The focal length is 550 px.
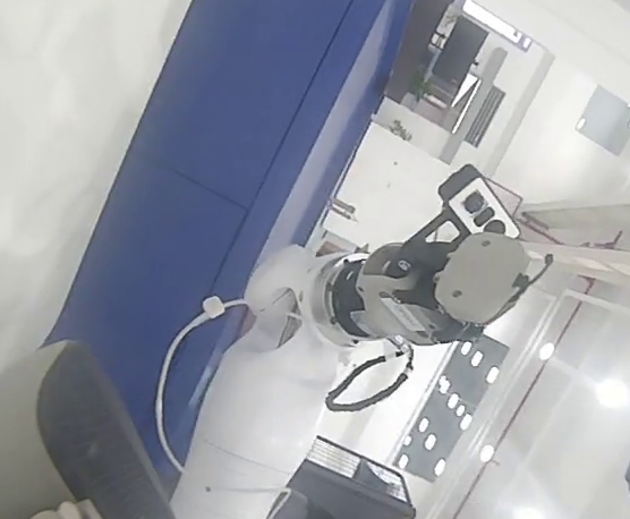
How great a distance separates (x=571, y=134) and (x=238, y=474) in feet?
23.371

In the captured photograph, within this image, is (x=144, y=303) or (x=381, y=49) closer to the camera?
(x=144, y=303)

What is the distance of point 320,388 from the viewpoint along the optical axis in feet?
1.564

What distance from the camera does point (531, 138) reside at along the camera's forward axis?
6.697 metres

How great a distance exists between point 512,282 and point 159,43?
373mm

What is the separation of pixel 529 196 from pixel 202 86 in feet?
23.036

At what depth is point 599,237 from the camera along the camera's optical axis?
6.959m

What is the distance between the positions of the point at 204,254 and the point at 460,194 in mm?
304

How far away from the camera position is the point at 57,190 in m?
0.456

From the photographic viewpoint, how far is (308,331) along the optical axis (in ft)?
1.484

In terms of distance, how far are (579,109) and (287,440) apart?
7.099m

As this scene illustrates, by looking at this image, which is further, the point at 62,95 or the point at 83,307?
the point at 83,307

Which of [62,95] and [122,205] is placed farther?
[122,205]

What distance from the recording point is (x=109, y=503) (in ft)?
0.294

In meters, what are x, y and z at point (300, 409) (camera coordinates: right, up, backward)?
(-0.014, -0.133, -0.478)

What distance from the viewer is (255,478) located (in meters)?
0.485

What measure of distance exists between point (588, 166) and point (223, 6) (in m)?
7.086

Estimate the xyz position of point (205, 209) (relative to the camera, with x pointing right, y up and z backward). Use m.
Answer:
(-0.113, 0.051, -0.605)

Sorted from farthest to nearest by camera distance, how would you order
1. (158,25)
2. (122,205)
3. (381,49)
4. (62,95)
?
1. (381,49)
2. (122,205)
3. (158,25)
4. (62,95)

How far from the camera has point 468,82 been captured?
6.655m

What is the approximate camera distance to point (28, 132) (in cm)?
39.0

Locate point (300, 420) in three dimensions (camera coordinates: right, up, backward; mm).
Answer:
(-14, -144, -481)

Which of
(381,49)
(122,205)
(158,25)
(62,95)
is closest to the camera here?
(62,95)
